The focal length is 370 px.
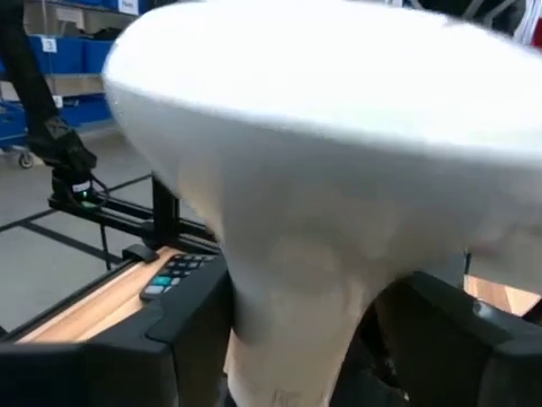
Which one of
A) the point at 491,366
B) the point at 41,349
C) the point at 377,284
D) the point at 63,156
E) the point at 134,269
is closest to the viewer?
the point at 41,349

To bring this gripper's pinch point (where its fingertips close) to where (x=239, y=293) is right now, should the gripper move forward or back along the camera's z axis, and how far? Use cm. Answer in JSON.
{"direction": "back", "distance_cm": 2.0}

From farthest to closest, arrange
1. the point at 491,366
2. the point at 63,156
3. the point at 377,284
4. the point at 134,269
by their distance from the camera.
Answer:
1. the point at 63,156
2. the point at 134,269
3. the point at 377,284
4. the point at 491,366

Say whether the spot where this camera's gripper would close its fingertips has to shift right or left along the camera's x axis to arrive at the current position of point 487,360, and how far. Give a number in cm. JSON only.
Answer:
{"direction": "right", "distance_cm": 2.5}

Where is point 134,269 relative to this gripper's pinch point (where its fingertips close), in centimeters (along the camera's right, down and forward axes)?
(-21.7, 8.1, 44.3)

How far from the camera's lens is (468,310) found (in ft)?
0.231

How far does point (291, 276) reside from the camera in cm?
7.8

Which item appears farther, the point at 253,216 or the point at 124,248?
the point at 124,248

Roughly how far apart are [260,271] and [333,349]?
32 mm

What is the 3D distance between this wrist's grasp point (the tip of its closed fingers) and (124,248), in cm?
56.2

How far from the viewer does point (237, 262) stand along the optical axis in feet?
0.264

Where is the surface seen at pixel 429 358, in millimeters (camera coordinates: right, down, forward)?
(33, 32, 75)

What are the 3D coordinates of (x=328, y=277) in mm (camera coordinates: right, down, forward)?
(12, 16, 77)

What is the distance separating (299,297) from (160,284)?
45.3 cm

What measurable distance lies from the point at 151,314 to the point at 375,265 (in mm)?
44

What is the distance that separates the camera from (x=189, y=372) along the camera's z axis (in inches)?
2.53

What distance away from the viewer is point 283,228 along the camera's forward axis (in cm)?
6.8

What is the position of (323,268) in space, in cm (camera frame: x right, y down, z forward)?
(1.1, 1.3, 7.5)

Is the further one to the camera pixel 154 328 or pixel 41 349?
pixel 154 328

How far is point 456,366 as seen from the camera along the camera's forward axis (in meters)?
0.066

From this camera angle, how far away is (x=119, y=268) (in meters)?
0.554

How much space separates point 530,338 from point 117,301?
19.64 inches

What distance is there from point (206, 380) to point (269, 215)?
0.124 ft

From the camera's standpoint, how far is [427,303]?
7.6 cm

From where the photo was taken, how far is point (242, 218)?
6.9cm

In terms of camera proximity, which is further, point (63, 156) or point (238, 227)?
point (63, 156)
